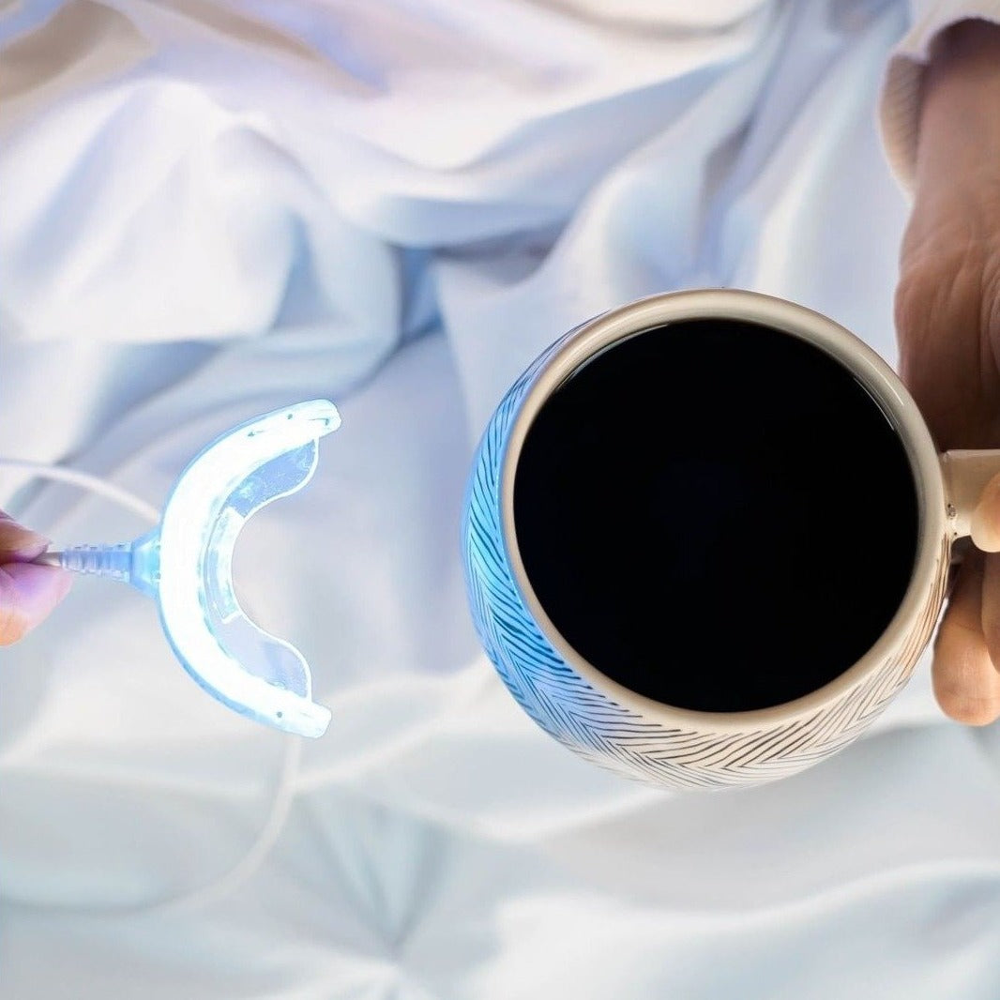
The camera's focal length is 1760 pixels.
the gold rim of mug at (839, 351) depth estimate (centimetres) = 31.7
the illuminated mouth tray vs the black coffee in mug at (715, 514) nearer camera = black coffee in mug
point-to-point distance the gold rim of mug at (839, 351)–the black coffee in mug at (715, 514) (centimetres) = 3.7
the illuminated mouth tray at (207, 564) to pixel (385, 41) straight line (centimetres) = 15.8
